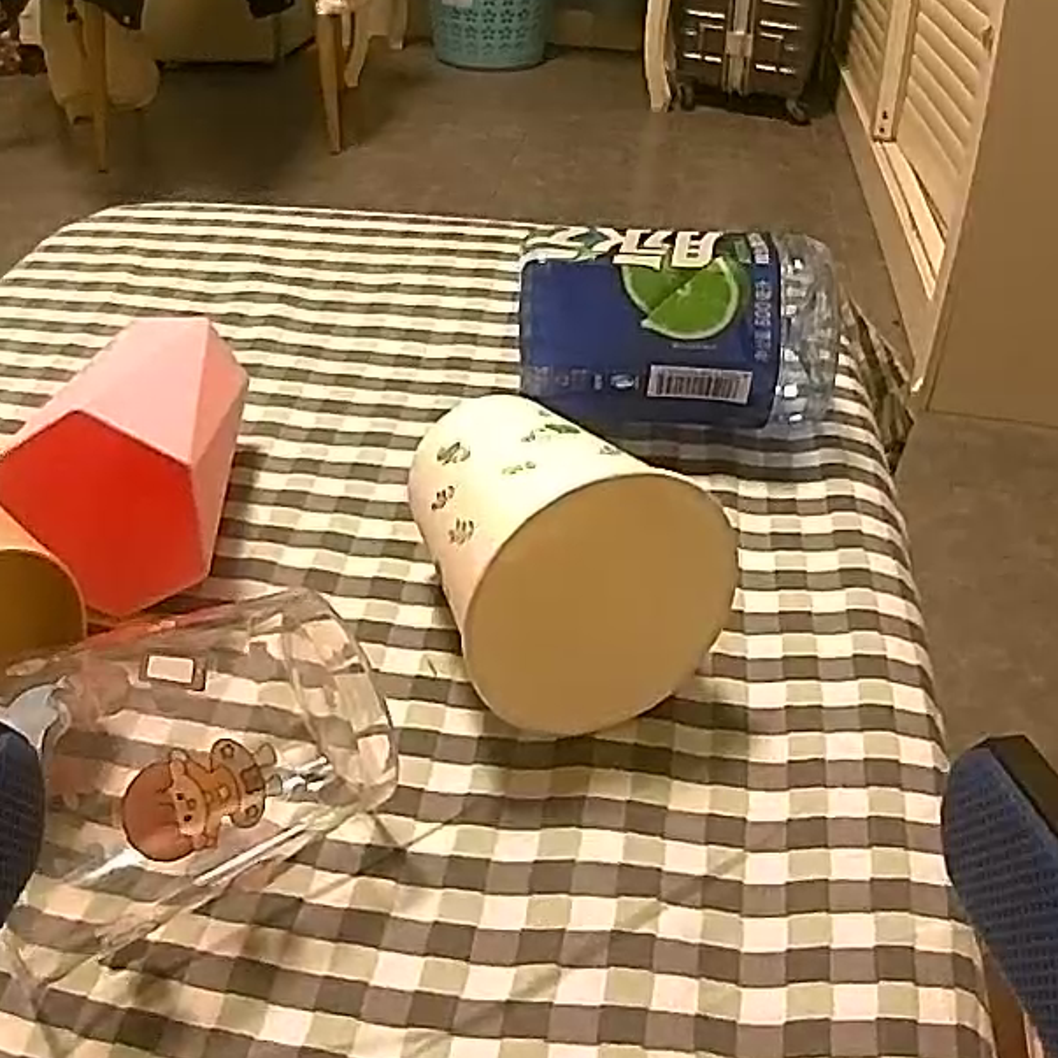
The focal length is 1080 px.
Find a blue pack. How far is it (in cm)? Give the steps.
Pixel: (639, 325)
Endpoints: (520, 324), (781, 332)
Size in pixels = sqrt((781 - 520)^2 + (332 - 324)^2) = 261 px
Physical size ≈ 8.7 cm
Distance = focal length * physical size / size in pixels = 1080 * 8.7 / 261 = 36.0 cm
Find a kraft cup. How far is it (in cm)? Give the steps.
Pixel: (590, 571)
Endpoints: (448, 595), (717, 503)
Size in pixels = sqrt((717 - 448)^2 + (595 - 503)^2) = 284 px
Physical size ≈ 6.6 cm
Distance = focal length * physical size / size in pixels = 1080 * 6.6 / 284 = 25.1 cm
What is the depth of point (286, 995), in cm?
20.6
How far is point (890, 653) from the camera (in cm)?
28.9
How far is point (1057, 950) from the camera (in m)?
0.078
